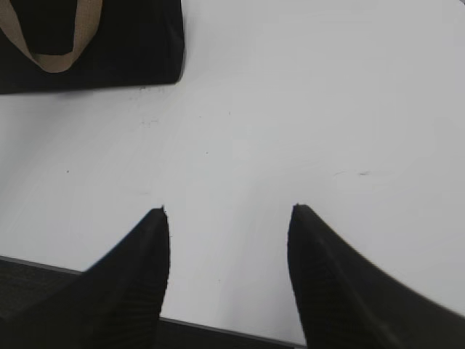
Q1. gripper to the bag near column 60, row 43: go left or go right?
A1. That's left.

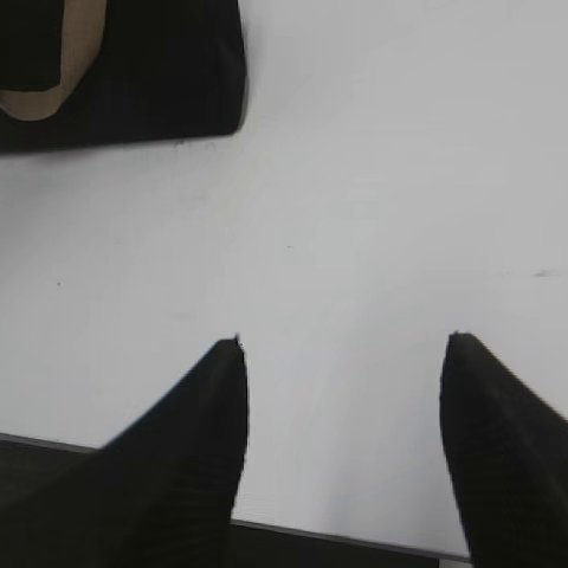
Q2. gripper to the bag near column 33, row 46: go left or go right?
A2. That's left.

